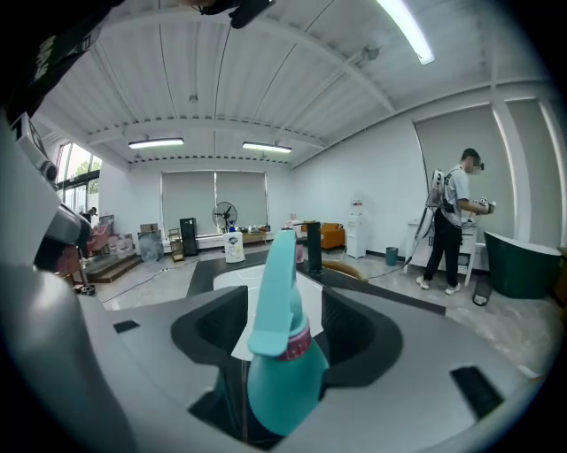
> How far from the camera would you say point (337, 215) is?
1) 6.5 m
2) 4.6 m
3) 9.3 m
4) 3.2 m
4) 3.2 m
> Estimate, in the real 3D scene, the distance from point (319, 218) to point (384, 207).
1) 1.9 m
2) 3.1 m
1) 1.9 m
> From the camera's viewpoint, is point (307, 195) closer in than point (215, 208)?
1) No
2) Yes
1) No
> quick check: point (384, 207) or point (179, 290) closer to cam?
1) point (384, 207)
2) point (179, 290)
2) point (179, 290)
> i need the depth for point (308, 165)
1) 8.4 m
2) 3.9 m
3) 18.0 m
4) 38.4 m
2) 3.9 m
> Between point (308, 165) and point (337, 215), how far is it?
1) 1.9 m
2) 4.2 m
3) 2.8 m
4) 6.3 m
1) 1.9 m
